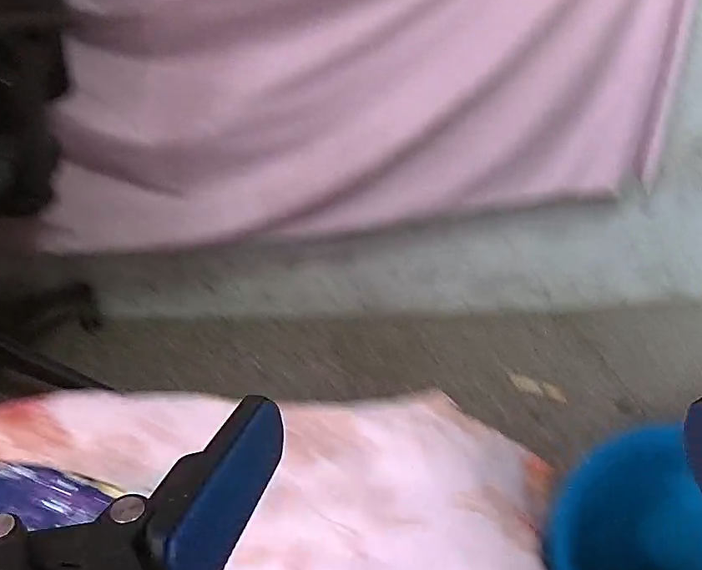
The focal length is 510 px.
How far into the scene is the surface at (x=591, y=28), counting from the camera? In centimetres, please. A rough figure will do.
Maybe 84cm.

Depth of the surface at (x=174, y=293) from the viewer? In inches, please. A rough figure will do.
Its depth is about 44in.

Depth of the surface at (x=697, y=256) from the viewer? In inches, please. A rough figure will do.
Looks like 51in.

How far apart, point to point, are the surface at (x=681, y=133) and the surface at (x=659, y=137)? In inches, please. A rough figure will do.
About 7in apart.

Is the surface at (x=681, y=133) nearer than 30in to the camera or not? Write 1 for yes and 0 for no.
0

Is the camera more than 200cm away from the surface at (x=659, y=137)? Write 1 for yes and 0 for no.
0

